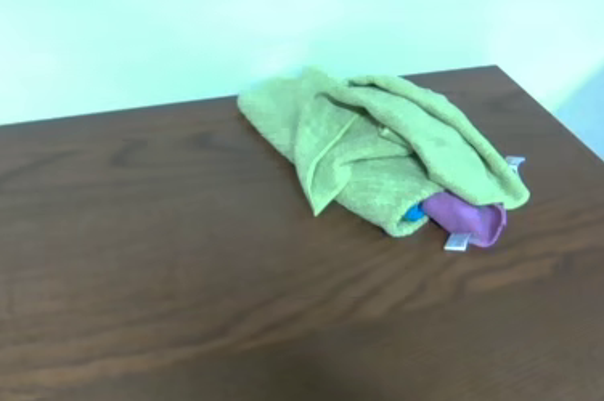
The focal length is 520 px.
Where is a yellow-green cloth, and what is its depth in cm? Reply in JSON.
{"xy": [381, 145], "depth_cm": 49.8}
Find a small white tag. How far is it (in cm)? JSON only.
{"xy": [455, 244], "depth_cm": 49.3}
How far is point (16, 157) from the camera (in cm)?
55.3
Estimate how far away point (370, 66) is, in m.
0.704
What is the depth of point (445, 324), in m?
0.449
